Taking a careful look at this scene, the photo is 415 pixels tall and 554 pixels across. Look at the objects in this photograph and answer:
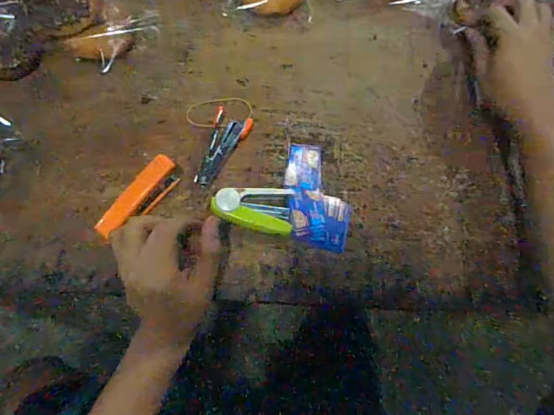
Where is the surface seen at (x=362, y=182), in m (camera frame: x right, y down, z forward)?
(0.098, -0.028, 0.480)

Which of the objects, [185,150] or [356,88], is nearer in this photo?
[185,150]

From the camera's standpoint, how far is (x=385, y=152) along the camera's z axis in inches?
19.53

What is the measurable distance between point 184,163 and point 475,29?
15.35 inches

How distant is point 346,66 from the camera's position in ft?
1.755

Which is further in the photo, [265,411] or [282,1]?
[282,1]

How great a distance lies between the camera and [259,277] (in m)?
0.437

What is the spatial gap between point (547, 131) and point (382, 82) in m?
0.195

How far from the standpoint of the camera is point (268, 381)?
41.9cm

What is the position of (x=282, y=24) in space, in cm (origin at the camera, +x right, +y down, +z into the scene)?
(0.7, -23.8, 53.8)

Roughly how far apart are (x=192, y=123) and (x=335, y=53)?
8.27 inches

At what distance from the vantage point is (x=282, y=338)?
0.432 meters

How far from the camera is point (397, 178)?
0.487 m

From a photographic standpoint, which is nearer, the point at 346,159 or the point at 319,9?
the point at 346,159

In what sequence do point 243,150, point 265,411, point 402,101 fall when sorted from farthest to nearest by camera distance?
point 402,101 > point 243,150 > point 265,411

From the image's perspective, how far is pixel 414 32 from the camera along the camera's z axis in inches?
21.68

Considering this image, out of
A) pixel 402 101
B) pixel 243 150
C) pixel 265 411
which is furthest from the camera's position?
pixel 402 101

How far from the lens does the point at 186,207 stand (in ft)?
1.466

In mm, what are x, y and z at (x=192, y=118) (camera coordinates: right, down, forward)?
(-100, -105, 488)

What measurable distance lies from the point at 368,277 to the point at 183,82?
1.033 feet

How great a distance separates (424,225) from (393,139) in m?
0.110

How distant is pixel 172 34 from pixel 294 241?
300mm

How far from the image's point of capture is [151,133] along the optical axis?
0.475 meters
